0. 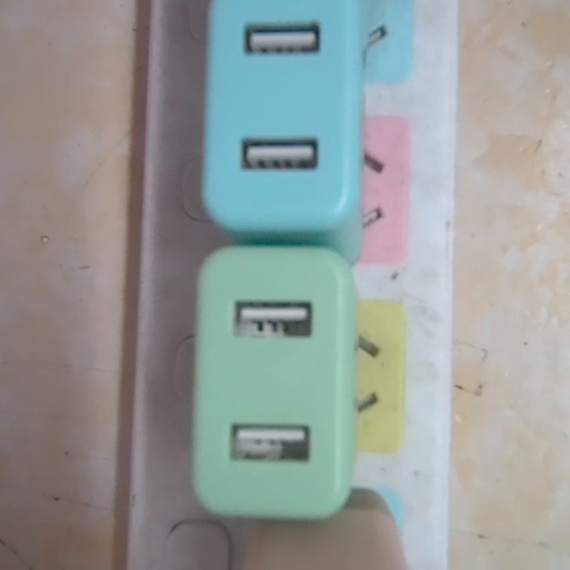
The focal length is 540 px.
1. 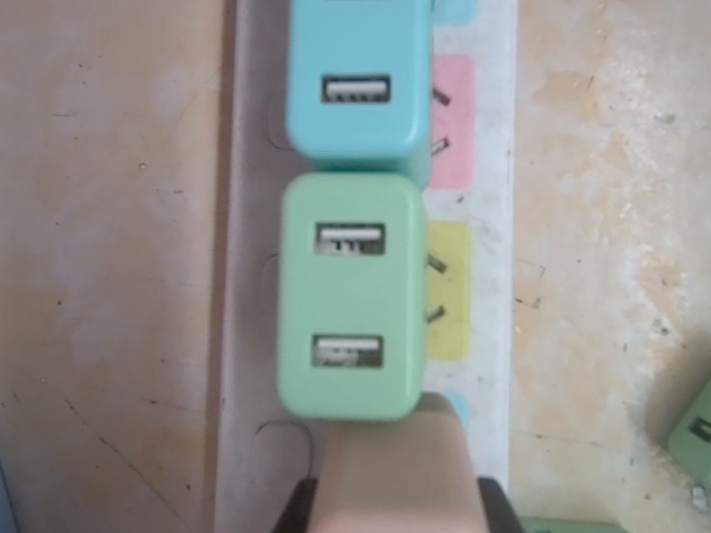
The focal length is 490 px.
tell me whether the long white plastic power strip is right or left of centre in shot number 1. right
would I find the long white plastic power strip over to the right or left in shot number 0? right
